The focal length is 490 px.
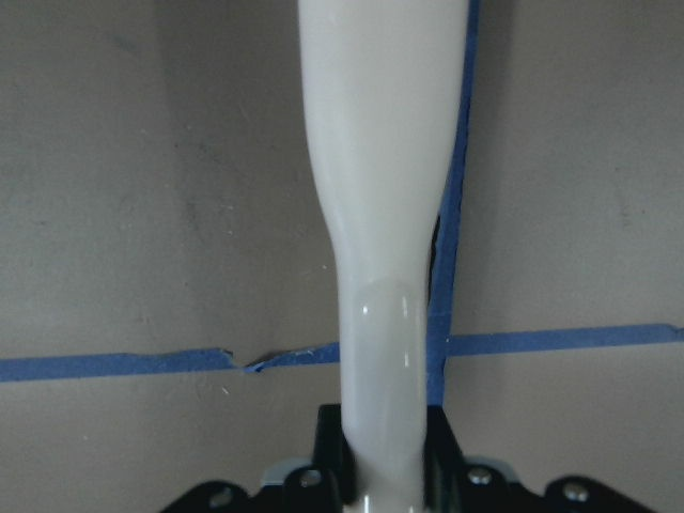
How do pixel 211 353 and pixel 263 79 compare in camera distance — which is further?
pixel 211 353

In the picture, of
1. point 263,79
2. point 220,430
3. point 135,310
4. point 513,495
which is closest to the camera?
point 513,495

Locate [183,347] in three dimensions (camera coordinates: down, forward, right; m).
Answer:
(0.037, 0.192, -0.064)

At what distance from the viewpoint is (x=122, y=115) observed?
0.523ft

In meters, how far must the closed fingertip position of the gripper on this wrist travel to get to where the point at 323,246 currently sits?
0.070

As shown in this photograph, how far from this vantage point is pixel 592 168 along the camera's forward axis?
0.184 m

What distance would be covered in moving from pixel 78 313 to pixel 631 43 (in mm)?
218

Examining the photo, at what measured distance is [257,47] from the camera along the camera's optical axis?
0.157 m

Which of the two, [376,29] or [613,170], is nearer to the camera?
[376,29]

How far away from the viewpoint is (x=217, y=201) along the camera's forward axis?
17.3 centimetres

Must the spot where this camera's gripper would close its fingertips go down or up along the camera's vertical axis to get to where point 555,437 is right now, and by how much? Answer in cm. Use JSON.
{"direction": "down", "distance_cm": 2.6}

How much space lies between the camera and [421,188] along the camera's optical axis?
0.118 m

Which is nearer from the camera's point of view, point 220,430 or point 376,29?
point 376,29

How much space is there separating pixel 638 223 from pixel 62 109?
21.2 centimetres

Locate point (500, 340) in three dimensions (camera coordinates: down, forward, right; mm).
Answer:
(37, 207, 64)

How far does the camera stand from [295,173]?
0.566 feet

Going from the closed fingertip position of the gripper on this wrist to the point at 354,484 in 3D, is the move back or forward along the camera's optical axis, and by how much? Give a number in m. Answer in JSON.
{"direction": "back", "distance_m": 0.031}

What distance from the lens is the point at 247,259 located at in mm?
182

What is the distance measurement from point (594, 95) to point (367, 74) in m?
0.106

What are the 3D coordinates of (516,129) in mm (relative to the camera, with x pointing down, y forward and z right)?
(-44, 175, 60)

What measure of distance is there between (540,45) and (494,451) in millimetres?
174

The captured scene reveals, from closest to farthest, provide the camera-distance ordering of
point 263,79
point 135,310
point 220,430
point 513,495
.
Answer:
1. point 513,495
2. point 263,79
3. point 135,310
4. point 220,430

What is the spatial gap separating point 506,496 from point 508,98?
0.126 metres

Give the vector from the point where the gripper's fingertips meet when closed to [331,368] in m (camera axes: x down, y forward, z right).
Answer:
(-0.013, 0.044, -0.018)

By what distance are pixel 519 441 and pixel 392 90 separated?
18.6cm

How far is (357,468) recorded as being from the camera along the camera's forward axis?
12.8 centimetres

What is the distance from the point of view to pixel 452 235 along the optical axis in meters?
0.187
